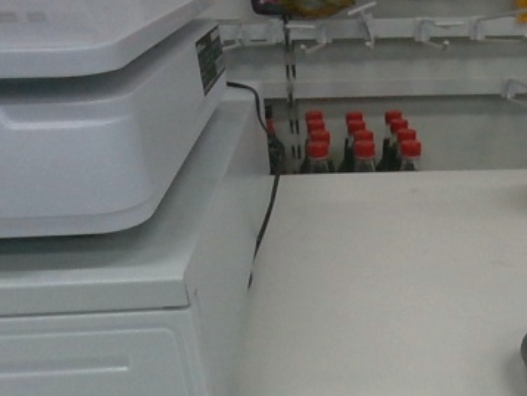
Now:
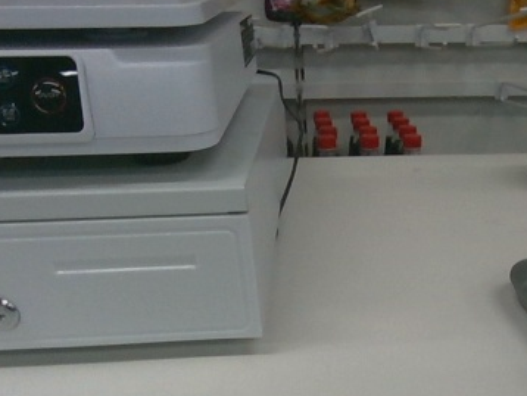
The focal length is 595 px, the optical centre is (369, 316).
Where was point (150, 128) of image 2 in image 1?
[57, 206]
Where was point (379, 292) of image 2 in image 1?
[365, 363]
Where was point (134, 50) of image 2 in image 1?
[28, 108]
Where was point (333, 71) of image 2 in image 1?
[327, 68]
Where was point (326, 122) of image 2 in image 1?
[318, 126]
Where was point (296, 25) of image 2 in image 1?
[286, 19]
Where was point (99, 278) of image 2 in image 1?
[8, 384]
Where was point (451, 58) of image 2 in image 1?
[454, 53]
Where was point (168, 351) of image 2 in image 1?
out of view
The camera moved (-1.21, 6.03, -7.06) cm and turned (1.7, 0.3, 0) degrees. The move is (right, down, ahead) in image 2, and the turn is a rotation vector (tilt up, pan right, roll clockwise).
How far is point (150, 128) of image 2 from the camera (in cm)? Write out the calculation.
Same point in image 1: (57, 206)
Lens distortion: small
Corrected for the turn = (57, 206) rotated by (-1.7, -0.3, 0) degrees = (55, 224)
Parallax in y = 224 - 128 = 96 px
Pixels from centre = 224 - 316 = -92 px
Depth = (focal length × move down - pixels from centre × move ahead) / parallax = (595 × 6.03 - (-92) × (-7.06)) / 96 = (3587.85 - 649.52) / 96 = 2938.33 / 96 = 30.6 cm
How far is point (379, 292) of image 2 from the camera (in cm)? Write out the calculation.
Same point in image 1: (365, 363)
Lens distortion: small
Corrected for the turn = (365, 363) rotated by (-1.7, -0.3, 0) degrees = (362, 381)
Parallax in y = 381 - 292 = 89 px
Pixels from centre = 381 - 316 = 65 px
Depth = (focal length × move down - pixels from centre × move ahead) / parallax = (595 × 6.03 - 65 × (-7.06)) / 89 = (3587.85 - (-458.9)) / 89 = 4046.75 / 89 = 45.5 cm
